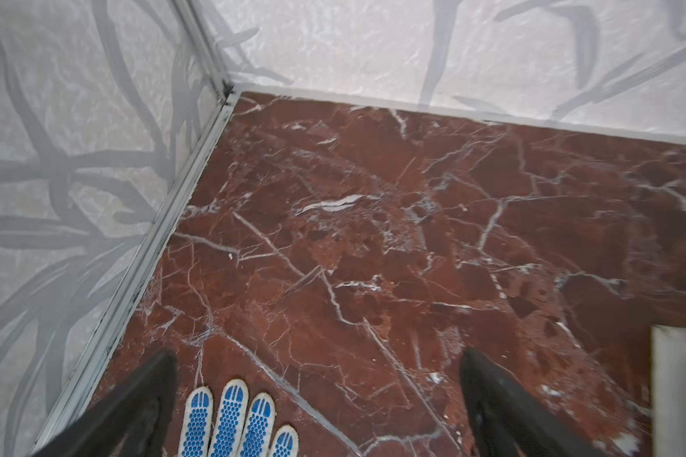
How much more forward travel do the fingers need to be level with the blue-dotted work glove seen at (235, 420)?
a. 6.0 in
b. 4.1 in
Answer: b
State the lateral offset of the blue-dotted work glove seen at (235, 420) with respect to the gripper tips.
a. 3.5 in left
b. 3.5 in right
Answer: a
